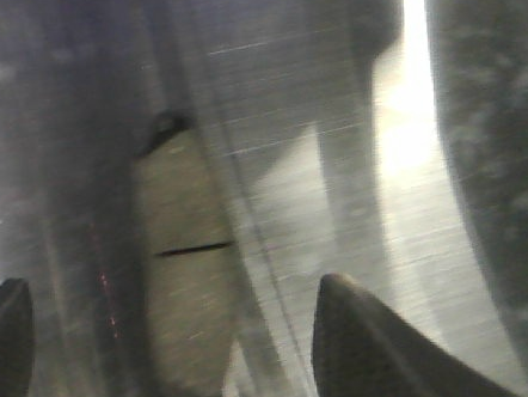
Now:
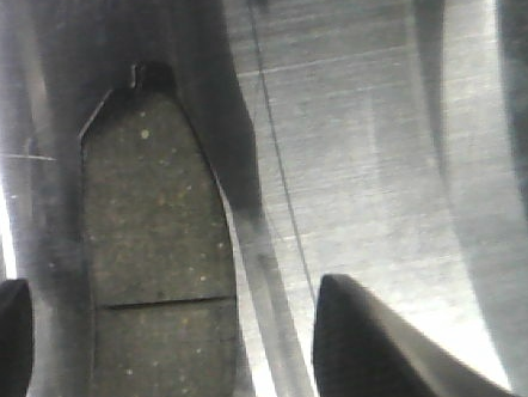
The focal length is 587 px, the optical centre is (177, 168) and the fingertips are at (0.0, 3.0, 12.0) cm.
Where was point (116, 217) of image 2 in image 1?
[159, 199]
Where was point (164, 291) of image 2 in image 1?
[192, 241]
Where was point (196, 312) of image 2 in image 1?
[212, 253]
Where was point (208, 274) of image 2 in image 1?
[219, 228]
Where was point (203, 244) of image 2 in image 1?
[215, 210]
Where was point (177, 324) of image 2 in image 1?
[200, 261]
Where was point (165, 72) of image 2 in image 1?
[182, 119]
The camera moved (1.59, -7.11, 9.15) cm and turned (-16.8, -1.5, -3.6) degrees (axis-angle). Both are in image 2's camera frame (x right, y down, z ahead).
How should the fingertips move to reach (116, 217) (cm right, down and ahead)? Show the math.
Match in image 1: (159, 199)
Lens distortion: small
Corrected for the turn = (159, 199) rotated by (16.8, 1.5, 3.6) degrees = (178, 23)
Parallax in y = 23 - 217 = -194 px
Pixels from centre = 23 - 168 = -145 px
Depth = (focal length × move down - pixels from centre × move ahead) / parallax = (587 × (-7.11) - (-145) × 9.15) / (-194) = (-4173.57 - (-1326.75)) / (-194) = -2846.82 / (-194) = 14.7 cm
Right of the camera = (x - centre x) × depth / focal length = (116 - 177) × 14.7 / 587 = -1.5 cm
Down from the camera = (y - centre y) × depth / focal length = (217 - 168) × 14.7 / 587 = 1.2 cm
Offset = (right, down, depth) - fingertips = (-1.5, 1.2, 14.7) - (0.0, 3.0, 12.0) = (-1.5, -1.8, 2.7) cm
Is that point where the fingertips would close? no
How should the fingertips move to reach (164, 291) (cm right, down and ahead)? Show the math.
Match in image 1: (192, 241)
Lens distortion: small
Corrected for the turn = (192, 241) rotated by (16.8, 1.5, 3.6) degrees = (208, 69)
Parallax in y = 69 - 291 = -222 px
Pixels from centre = 69 - 168 = -99 px
Depth = (focal length × move down - pixels from centre × move ahead) / parallax = (587 × (-7.11) - (-99) × 9.15) / (-222) = (-4173.57 - (-905.85)) / (-222) = -3267.72 / (-222) = 14.7 cm
Right of the camera = (x - centre x) × depth / focal length = (164 - 177) × 14.7 / 587 = -0.3 cm
Down from the camera = (y - centre y) × depth / focal length = (291 - 168) × 14.7 / 587 = 3.1 cm
Offset = (right, down, depth) - fingertips = (-0.3, 3.1, 14.7) - (0.0, 3.0, 12.0) = (-0.3, 0.1, 2.7) cm
Is that point where the fingertips would close? no
